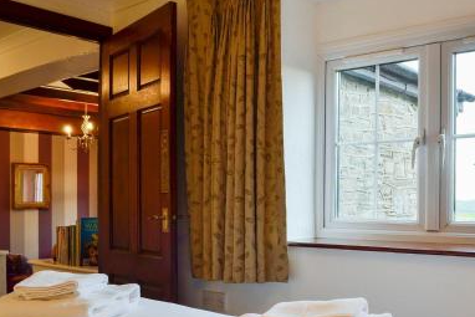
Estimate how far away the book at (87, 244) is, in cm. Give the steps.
Edge pixels: (88, 216), (89, 265)
Actual span: about 36.2 cm
Apparent span = sqrt((89 - 88)^2 + (265 - 216)^2) = 49 px
Focal length: about 530 px
Distance from the camera = focal length * actual span / apparent span = 530 * 36.2 / 49 = 391.6 cm
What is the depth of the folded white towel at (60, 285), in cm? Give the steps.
Edge pixels: (15, 285), (107, 285)
Actual span: about 28.8 cm
Apparent span = 107 - 15 = 92 px
Distance from the camera = focal length * actual span / apparent span = 530 * 28.8 / 92 = 165.9 cm
